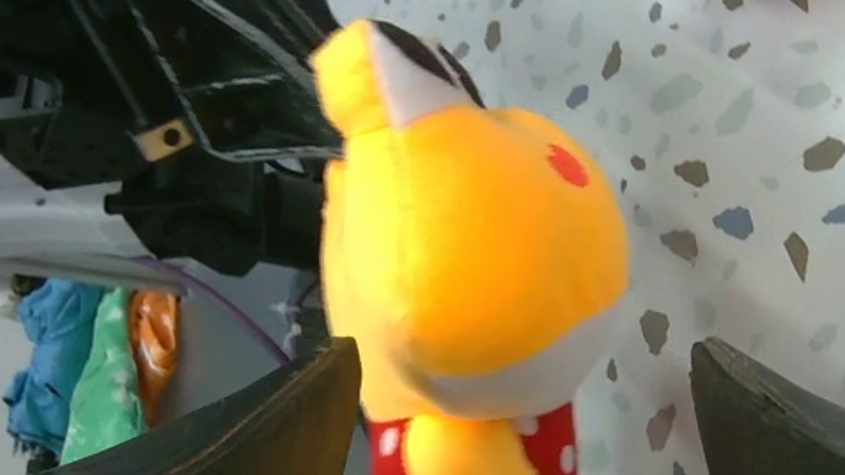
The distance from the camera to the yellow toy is 14.7 cm.
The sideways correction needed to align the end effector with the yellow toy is 1.0 cm left.
